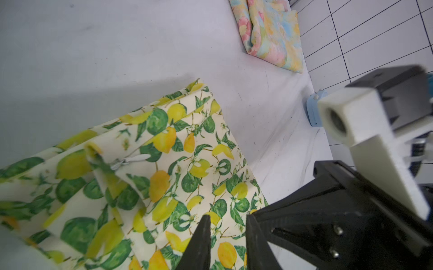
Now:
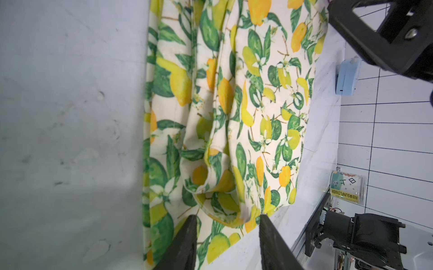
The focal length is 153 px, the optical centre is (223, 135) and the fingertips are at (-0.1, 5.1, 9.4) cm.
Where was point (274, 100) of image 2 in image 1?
[202, 197]
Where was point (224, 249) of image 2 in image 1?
out of view
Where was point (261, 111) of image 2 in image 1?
[194, 222]
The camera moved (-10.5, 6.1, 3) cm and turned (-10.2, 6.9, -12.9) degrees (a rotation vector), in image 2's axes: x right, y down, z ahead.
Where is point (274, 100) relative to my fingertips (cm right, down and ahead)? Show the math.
In image 1: (202, 197)
Lens distortion: small
With the camera's turn undone = (202, 197) rotated by (10.2, -6.9, 12.9) degrees = (174, 161)
Disparity in x = 174 − 274 = -100 px
Pixels from centre = 174 − 223 = -49 px
Depth = (focal length × move right − pixels from centre × move ahead) ÷ disparity = (153 × (-10.5) − (-49) × 3) ÷ (-100) = (-1606.5 − (-147)) ÷ (-100) = -1459.5 ÷ (-100) = 14.6 cm
Right of the camera ≈ 4.9 cm
Down from the camera ≈ -3.1 cm
Offset = (right, down, depth) − fingertips = (4.9, -3.1, 14.6) − (-0.1, 5.1, 9.4) = (5.0, -8.2, 5.2) cm
Would the fingertips close on that exact spot? no
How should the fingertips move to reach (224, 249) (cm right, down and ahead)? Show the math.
In image 1: out of view, so can't triangulate
Depth by eye ≈ 13.0 cm
Right of the camera ≈ 0.0 cm
Down from the camera ≈ 9.1 cm
Offset = (right, down, depth) − fingertips = (0.0, 9.1, 13.0) − (-0.1, 5.1, 9.4) = (0.1, 4.0, 3.6) cm
Would the fingertips close on that exact spot? no
